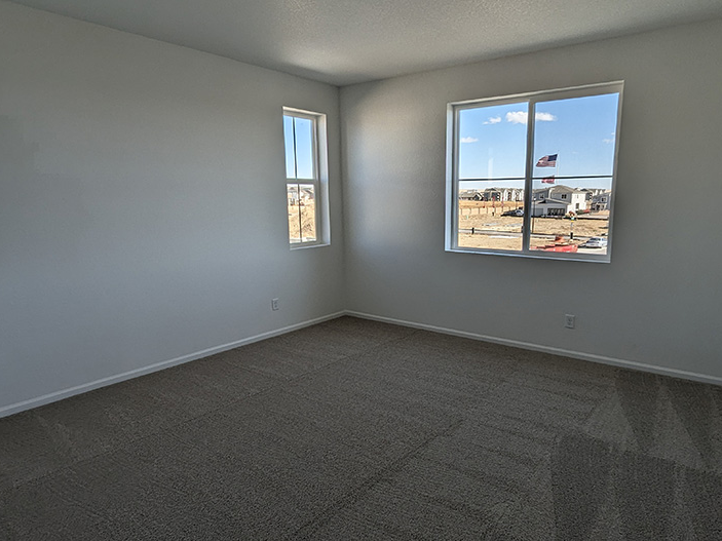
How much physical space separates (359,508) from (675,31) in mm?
3672

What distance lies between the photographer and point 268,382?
342cm

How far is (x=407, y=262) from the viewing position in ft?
15.5

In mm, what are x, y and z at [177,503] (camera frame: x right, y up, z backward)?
(-856, -1086, -2062)

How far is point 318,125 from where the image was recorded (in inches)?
191

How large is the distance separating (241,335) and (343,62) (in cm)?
269

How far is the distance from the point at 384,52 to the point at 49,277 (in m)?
3.03

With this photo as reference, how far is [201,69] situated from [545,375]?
3752 mm

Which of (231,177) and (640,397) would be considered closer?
(640,397)

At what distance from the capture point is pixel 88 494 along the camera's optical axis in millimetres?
2142

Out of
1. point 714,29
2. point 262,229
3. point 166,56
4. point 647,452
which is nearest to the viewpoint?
point 647,452

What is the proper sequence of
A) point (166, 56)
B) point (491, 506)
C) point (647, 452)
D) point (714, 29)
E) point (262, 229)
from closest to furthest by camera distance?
1. point (491, 506)
2. point (647, 452)
3. point (714, 29)
4. point (166, 56)
5. point (262, 229)

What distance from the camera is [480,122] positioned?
13.5ft

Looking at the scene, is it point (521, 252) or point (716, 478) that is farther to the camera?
point (521, 252)

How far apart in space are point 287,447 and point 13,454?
1528 mm

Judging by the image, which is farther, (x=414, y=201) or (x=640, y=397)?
(x=414, y=201)

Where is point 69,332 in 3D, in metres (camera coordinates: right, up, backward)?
(-2.07, -0.44, -3.16)

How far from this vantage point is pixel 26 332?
117 inches

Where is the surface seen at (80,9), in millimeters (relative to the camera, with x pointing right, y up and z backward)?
(-1788, 1665, -2832)

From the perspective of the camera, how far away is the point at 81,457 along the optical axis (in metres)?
2.46

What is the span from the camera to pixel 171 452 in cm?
249

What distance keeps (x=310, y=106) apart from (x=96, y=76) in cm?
203

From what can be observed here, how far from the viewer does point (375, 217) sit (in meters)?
4.88
